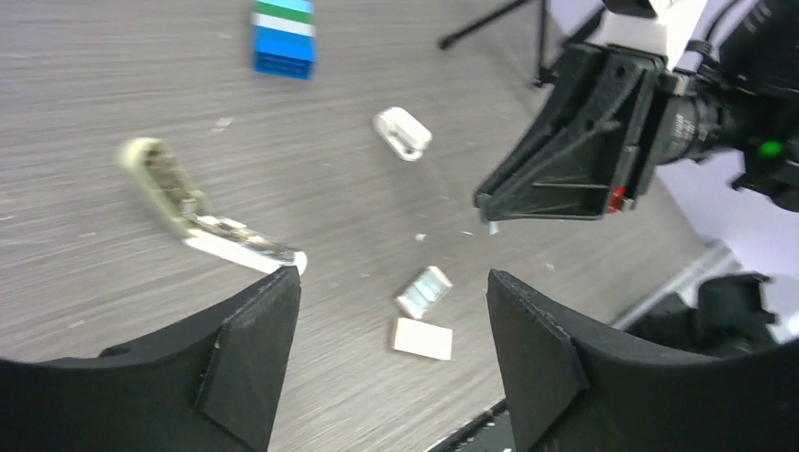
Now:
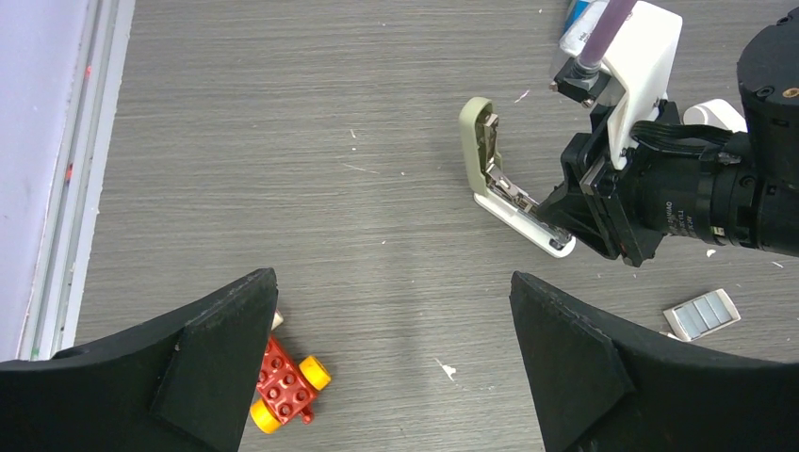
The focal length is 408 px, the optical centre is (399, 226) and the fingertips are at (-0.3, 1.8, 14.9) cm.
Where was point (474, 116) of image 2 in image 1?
[140, 160]
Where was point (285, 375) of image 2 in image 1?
out of view
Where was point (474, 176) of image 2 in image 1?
[173, 221]
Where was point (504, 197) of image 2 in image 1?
[217, 234]
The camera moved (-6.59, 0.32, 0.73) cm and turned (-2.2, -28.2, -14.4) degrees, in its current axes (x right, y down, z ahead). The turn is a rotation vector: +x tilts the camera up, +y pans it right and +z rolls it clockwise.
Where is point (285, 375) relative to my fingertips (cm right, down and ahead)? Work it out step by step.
In image 1: out of view, so can't triangulate
Depth by eye ≈ 31.3 cm
Right of the camera = (x - centre x) × depth / focal length = (285 - 399) × 31.3 / 408 = -8.7 cm
Down from the camera = (y - centre y) × depth / focal length = (375 - 226) × 31.3 / 408 = 11.4 cm
Offset = (right, down, depth) - fingertips = (-8.7, 11.4, 31.3) - (-0.3, 1.8, 14.9) = (-8.4, 9.6, 16.4) cm
Between the fingers? no
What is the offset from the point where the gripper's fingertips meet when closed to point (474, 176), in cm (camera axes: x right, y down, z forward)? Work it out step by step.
In image 1: (173, 221)
Lens distortion: small
Without the rotation = (173, 221) rotated by (2.2, 28.2, 14.4) degrees = (400, 181)
Parallax in x = 400 - 474 = -74 px
Pixels from centre = 400 - 399 = 1 px
Depth = (focal length × move right - pixels from centre × move ahead) / parallax = (408 × (-6.59) - 1 × 0.73) / (-74) = (-2688.72 - 0.73) / (-74) = -2689.45 / (-74) = 36.3 cm
Right of the camera = (x - centre x) × depth / focal length = (474 - 399) × 36.3 / 408 = 6.7 cm
Down from the camera = (y - centre y) × depth / focal length = (176 - 226) × 36.3 / 408 = -4.4 cm
Offset = (right, down, depth) - fingertips = (6.7, -4.4, 36.3) - (-0.3, 1.8, 14.9) = (7.0, -6.2, 21.4) cm
Between the fingers? no
